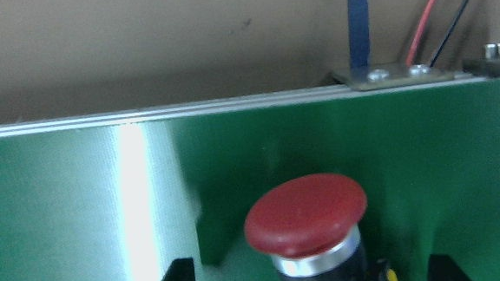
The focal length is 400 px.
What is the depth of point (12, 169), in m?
0.146
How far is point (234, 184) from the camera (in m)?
0.146
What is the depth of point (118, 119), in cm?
14.7
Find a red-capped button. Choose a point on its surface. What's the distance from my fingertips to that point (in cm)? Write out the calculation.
Where the fingertips would meet: pixel (309, 267), depth ≈ 16.0 cm
Red-capped button: pixel (307, 213), depth ≈ 12.5 cm
Ahead = object depth - fingertip depth = 12.5 - 16.0 = -3.5 cm
Right of the fingertips ≈ -0.3 cm
Down from the fingertips ≈ -2.9 cm
Total distance = sqrt(ahead^2 + right^2 + down^2) = sqrt((-3.5)^2 + (-0.3)^2 + (-2.9)^2) = 4.6 cm
